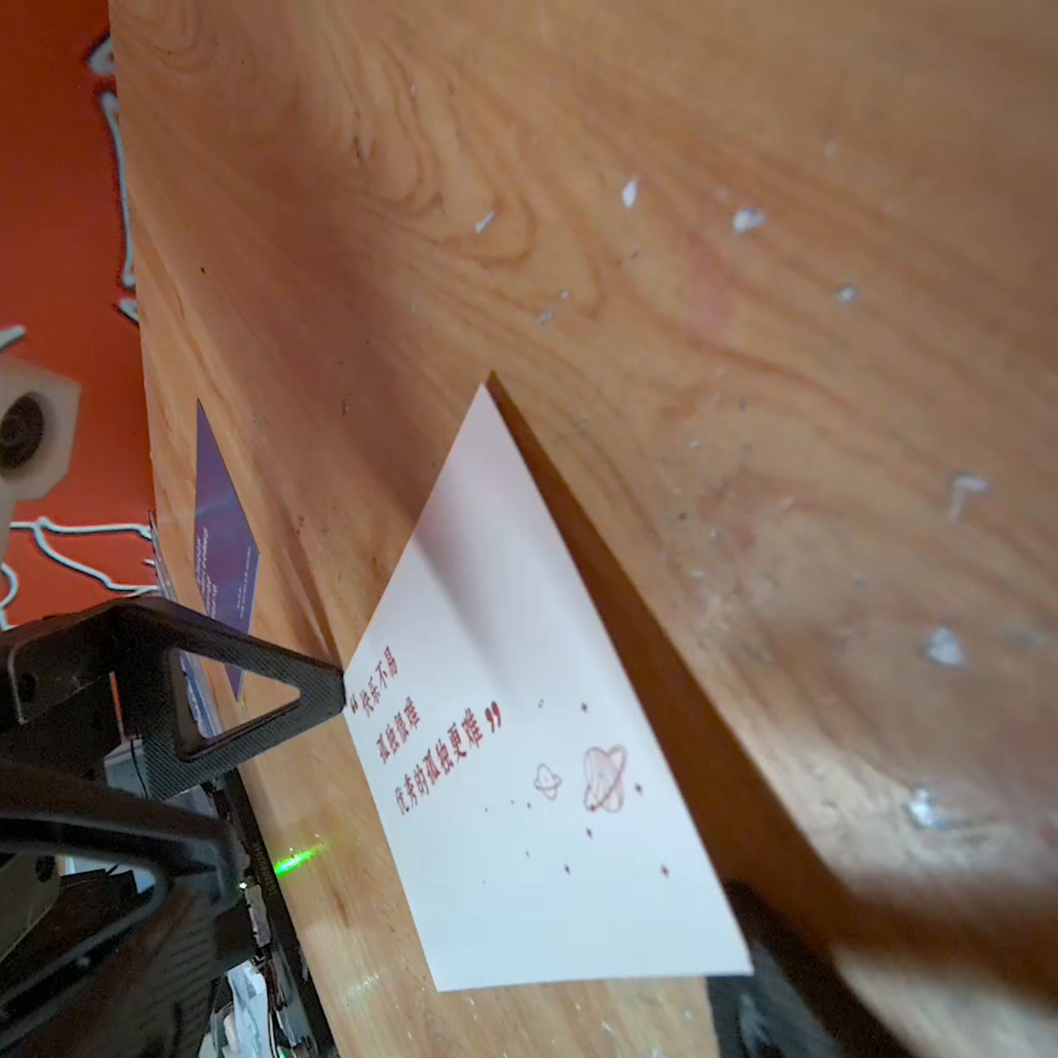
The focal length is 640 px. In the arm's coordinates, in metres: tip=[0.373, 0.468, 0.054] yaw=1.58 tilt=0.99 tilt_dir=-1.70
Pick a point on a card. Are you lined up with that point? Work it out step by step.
Card: at (541, 836)
Spot straight below the gripper: (626, 833)
Gap right in the picture ≈ -0.022 m
Gap up in the picture ≈ -0.017 m
Picture right, in the arm's axes = (cos(yaw), sin(yaw)) = (cos(1.58), sin(1.58)) = (-0.009, 1.000)
Picture up, in the arm's axes = (-sin(yaw), cos(yaw)) = (-1.000, -0.009)
Move = gap right × picture right + gap up × picture up = -0.022 × (-0.009, 1.000) + (-0.017) × (-1.000, -0.009) = (0.017, -0.022) m
New position = tip + move = (0.373, 0.468) + (0.017, -0.022) = (0.390, 0.446) m
Distance to move = √(0.017² + (-0.022)²) = 0.028 m
Lined up (within 0.02 m)? 0.028 ≥ 0.02, so no
